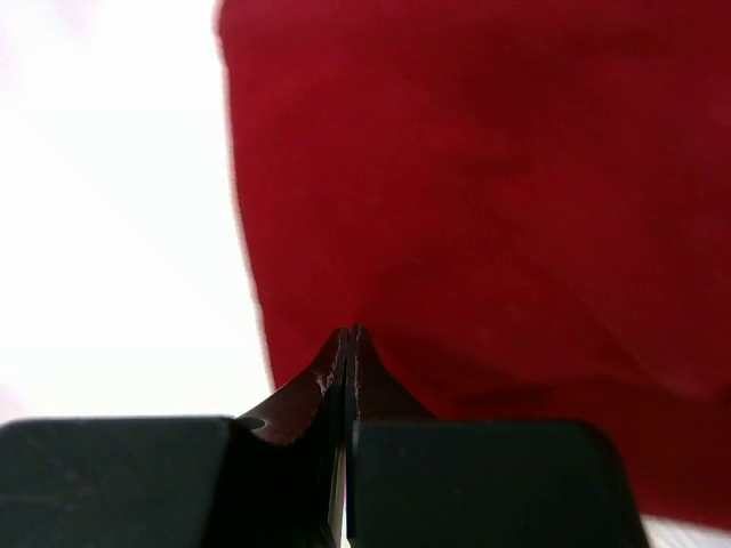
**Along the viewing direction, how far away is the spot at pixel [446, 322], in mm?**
133 millimetres

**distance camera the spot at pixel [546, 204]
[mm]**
116 millimetres

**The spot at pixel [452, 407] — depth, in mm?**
144 millimetres

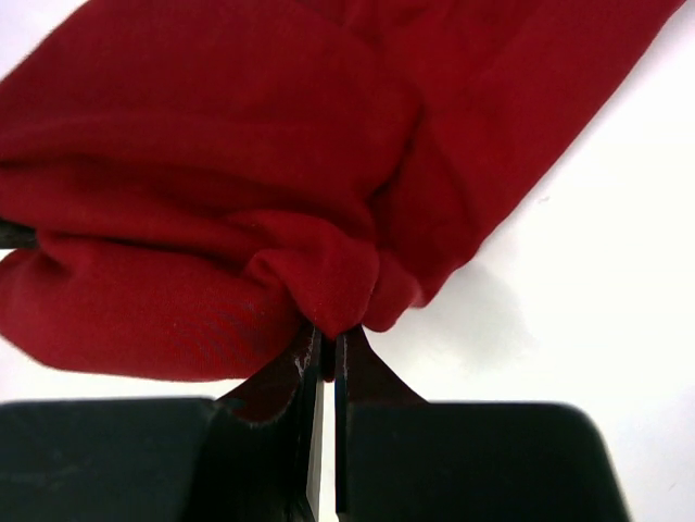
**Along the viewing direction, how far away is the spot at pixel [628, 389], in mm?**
228 millimetres

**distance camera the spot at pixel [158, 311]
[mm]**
133 millimetres

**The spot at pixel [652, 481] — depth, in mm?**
230 millimetres

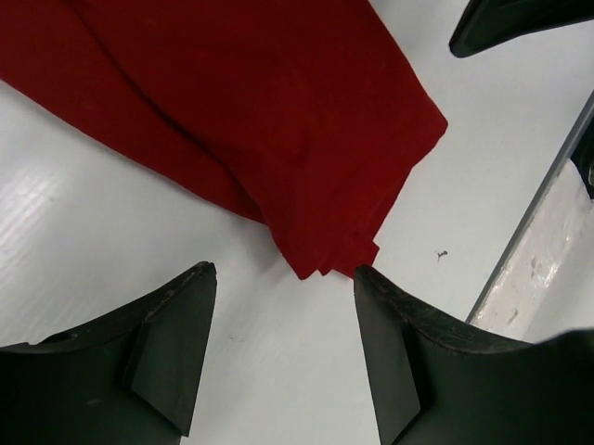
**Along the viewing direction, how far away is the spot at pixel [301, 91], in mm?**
203 millimetres

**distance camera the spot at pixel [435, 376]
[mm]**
61 millimetres

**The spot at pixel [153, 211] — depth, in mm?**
180 millimetres

